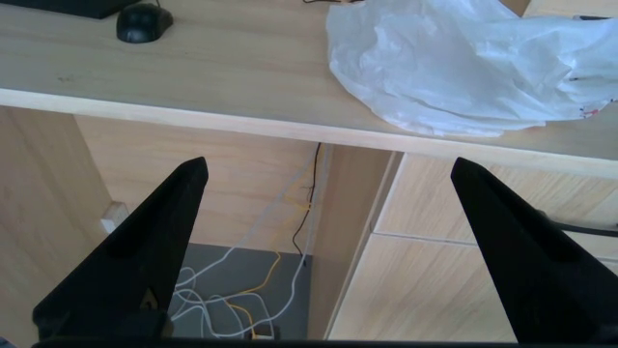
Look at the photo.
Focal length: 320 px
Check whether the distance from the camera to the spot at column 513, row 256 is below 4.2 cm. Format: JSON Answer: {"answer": false}
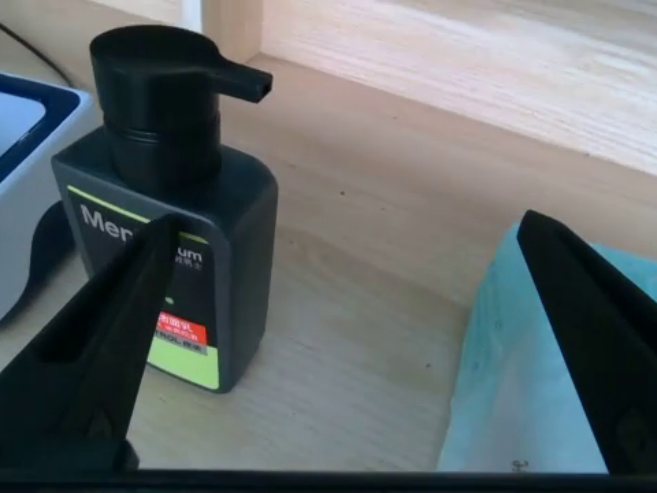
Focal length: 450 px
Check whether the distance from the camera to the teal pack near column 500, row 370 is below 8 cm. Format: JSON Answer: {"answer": false}
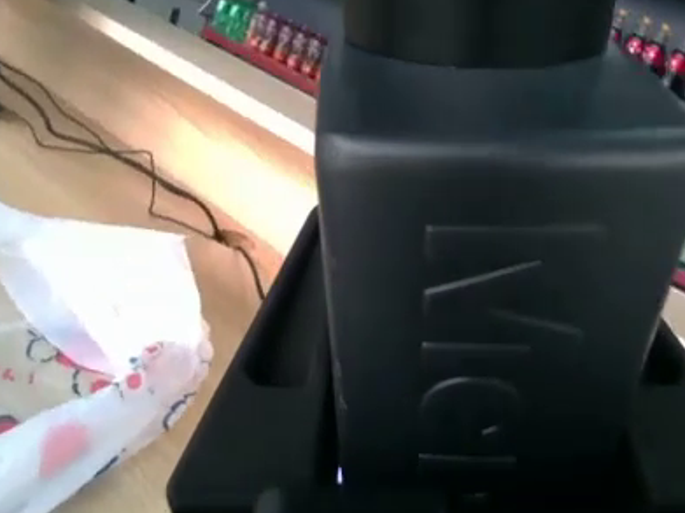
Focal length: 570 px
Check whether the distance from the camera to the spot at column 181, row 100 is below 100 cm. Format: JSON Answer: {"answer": true}
